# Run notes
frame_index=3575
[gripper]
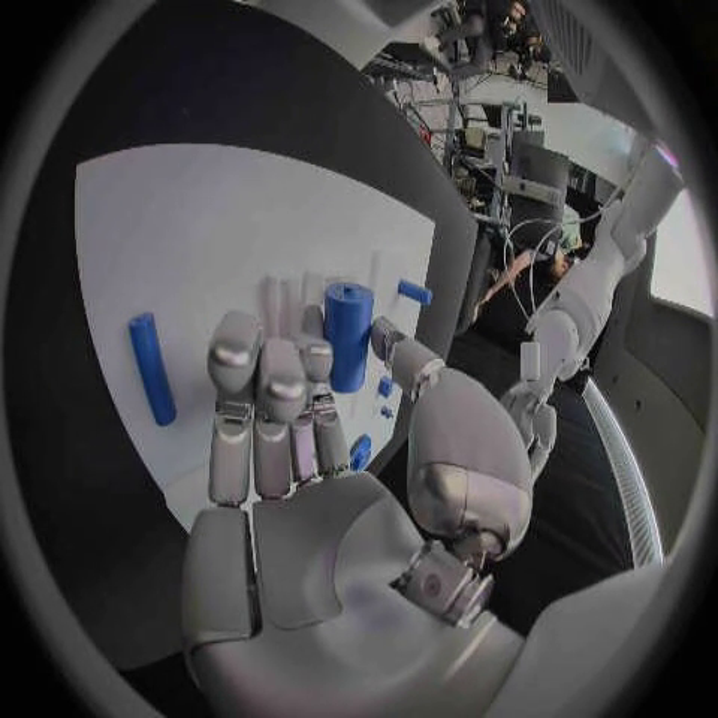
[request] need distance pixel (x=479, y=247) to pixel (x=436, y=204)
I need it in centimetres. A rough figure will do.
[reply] 123
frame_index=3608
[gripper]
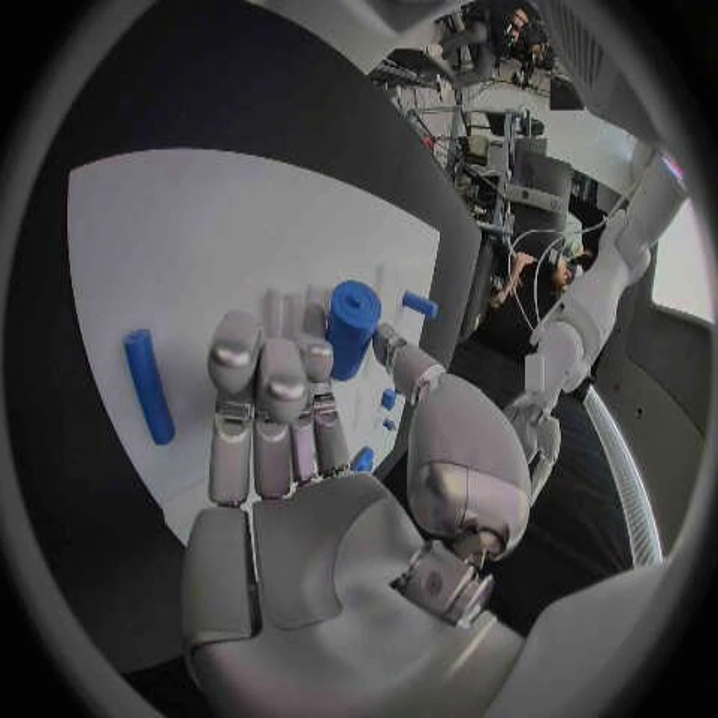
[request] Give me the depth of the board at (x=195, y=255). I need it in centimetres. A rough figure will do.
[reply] 8
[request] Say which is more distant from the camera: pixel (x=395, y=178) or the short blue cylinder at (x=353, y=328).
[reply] pixel (x=395, y=178)
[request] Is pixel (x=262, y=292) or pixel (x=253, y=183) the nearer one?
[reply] pixel (x=253, y=183)
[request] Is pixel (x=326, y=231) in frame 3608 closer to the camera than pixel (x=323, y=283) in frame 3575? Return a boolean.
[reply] true
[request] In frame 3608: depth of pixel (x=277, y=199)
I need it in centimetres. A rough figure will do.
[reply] 11
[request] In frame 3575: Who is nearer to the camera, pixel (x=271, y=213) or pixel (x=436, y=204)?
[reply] pixel (x=271, y=213)
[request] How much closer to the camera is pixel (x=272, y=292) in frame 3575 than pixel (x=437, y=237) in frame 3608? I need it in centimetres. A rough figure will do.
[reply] 16
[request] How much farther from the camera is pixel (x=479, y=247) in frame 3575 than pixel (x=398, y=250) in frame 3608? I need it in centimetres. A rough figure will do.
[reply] 95
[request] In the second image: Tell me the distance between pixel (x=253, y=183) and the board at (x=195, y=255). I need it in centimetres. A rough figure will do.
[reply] 5
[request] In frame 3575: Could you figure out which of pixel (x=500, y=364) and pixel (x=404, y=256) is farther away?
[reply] pixel (x=500, y=364)
